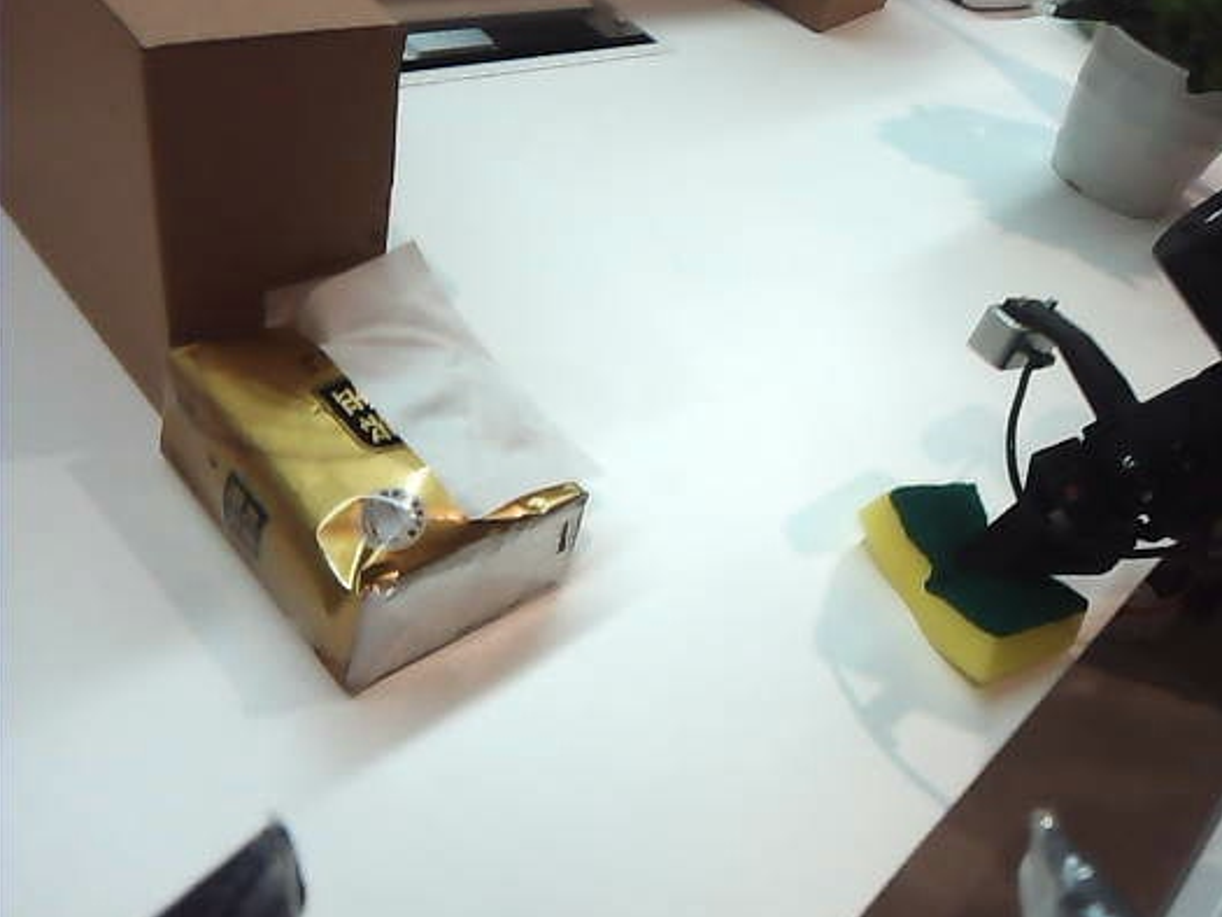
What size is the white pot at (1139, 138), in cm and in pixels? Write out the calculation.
Real span ≈ 13.0 cm
Edges: (1097, 199), (1177, 68)
Apparent span = √((1177 − 1097)² + (199 − 68)²) = 153 px
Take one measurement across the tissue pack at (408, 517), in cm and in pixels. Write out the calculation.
Real span ≈ 14.0 cm
Edges: (265, 332), (487, 620)
Apparent span = √((487 − 265)² + (620 − 332)²) = 364 px
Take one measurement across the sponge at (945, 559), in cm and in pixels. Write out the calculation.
Real span ≈ 10.4 cm
Edges: (884, 496), (1043, 659)
Apparent span = √((1043 − 884)² + (659 − 496)²) = 228 px
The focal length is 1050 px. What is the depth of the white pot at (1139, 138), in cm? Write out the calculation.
Distance from the camera = focal length × real span ÷ apparent span = 1050 × 13.0 ÷ 153 = 89.2 cm
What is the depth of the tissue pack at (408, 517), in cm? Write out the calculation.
Distance from the camera = focal length × real span ÷ apparent span = 1050 × 14.0 ÷ 364 = 40.4 cm
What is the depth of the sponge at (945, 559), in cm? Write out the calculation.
Distance from the camera = focal length × real span ÷ apparent span = 1050 × 10.4 ÷ 228 = 47.9 cm
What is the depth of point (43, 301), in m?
0.465
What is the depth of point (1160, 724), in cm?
153.7
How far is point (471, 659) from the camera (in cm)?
40.6
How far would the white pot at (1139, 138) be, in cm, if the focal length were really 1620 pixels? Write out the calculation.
Distance from the camera = focal length × real span ÷ apparent span = 1620 × 13.0 ÷ 153 = 137.6 cm
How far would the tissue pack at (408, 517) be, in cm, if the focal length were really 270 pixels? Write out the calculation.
Distance from the camera = focal length × real span ÷ apparent span = 270 × 14.0 ÷ 364 = 10.4 cm
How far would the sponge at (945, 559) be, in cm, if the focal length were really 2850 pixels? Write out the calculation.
Distance from the camera = focal length × real span ÷ apparent span = 2850 × 10.4 ÷ 228 = 130.0 cm
